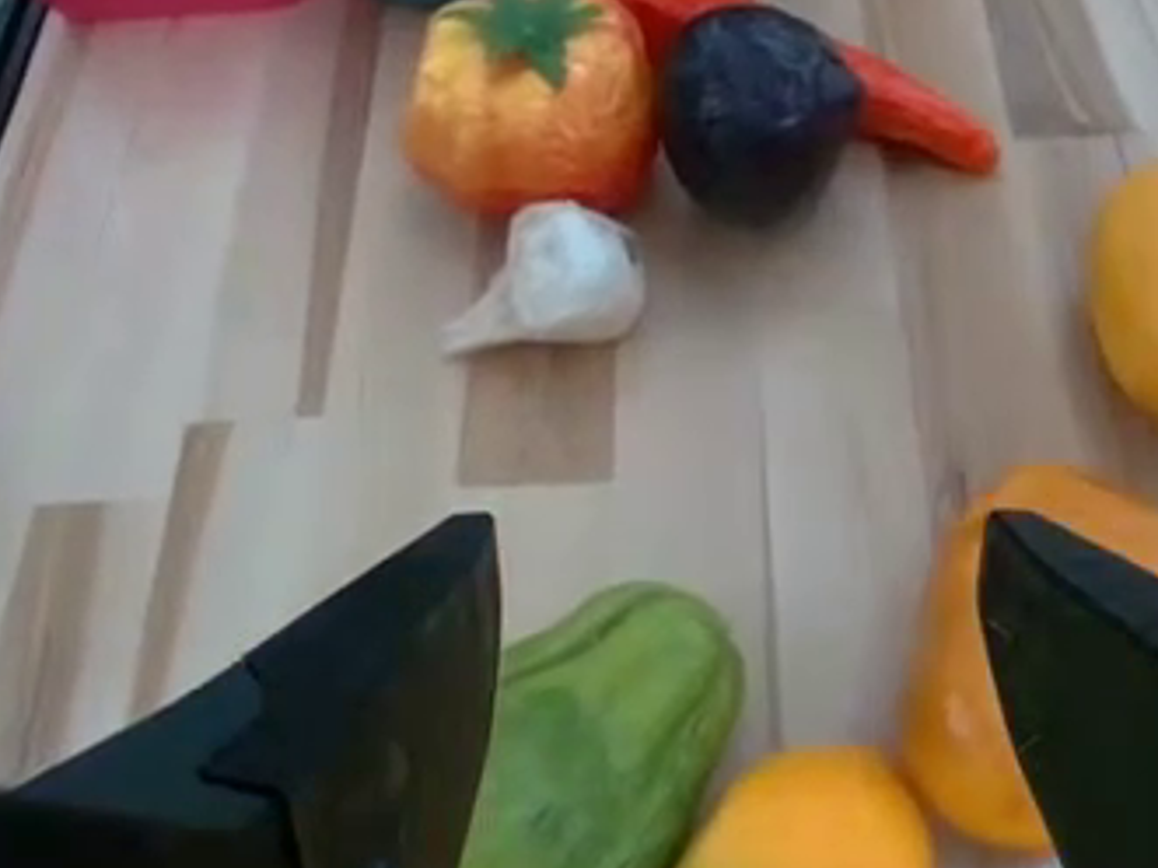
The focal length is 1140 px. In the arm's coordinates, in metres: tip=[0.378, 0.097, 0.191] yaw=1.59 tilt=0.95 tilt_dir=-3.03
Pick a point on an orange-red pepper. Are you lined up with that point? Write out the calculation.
Orange-red pepper: at (526, 99)
Where the gripper would land if lowered straight down: (779, 858)
Error right in the image ≈ -0.059 m
Error up in the image ≈ 0.200 m
Image right, in the arm's axes = (cos(yaw), sin(yaw)) = (cos(1.59), sin(1.59)) = (-0.019, 1.000)
Image up, in the arm's axes = (-sin(yaw), cos(yaw)) = (-1.000, -0.019)
Move = error right * image right + error up * image up = -0.059 * (-0.019, 1.000) + 0.200 * (-1.000, -0.019) = (-0.199, -0.063) m
Goal = tip + move = (0.378, 0.097) + (-0.199, -0.063) = (0.179, 0.034) m
Length of the move = sqrt((-0.199)^2 + (-0.063)^2) = 0.209 m
Lined up (within 0.02 m)? 0.209 >= 0.02, so no
